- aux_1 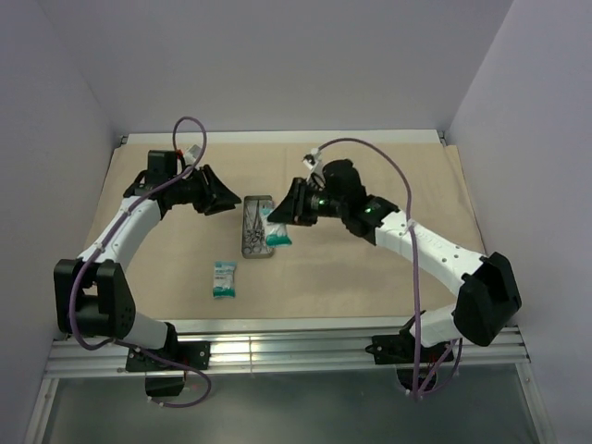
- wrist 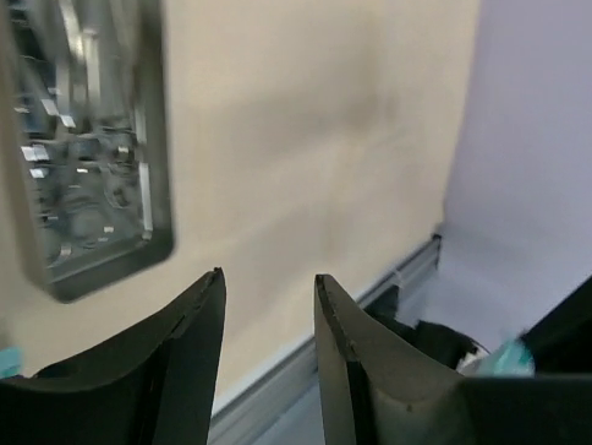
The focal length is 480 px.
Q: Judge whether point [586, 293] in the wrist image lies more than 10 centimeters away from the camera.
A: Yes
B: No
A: A: Yes
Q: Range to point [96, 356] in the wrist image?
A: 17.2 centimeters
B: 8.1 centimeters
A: B: 8.1 centimeters
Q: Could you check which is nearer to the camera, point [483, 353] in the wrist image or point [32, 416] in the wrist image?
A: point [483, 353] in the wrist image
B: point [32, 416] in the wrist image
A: B: point [32, 416] in the wrist image
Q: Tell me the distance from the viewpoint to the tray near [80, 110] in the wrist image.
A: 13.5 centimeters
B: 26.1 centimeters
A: B: 26.1 centimeters
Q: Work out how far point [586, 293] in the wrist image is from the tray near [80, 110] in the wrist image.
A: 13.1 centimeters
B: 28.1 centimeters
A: B: 28.1 centimeters
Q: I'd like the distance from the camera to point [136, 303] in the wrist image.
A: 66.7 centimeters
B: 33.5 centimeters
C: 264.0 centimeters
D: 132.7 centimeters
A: B: 33.5 centimeters
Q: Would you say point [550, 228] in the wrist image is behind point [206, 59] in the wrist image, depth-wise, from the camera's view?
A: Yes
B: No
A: A: Yes
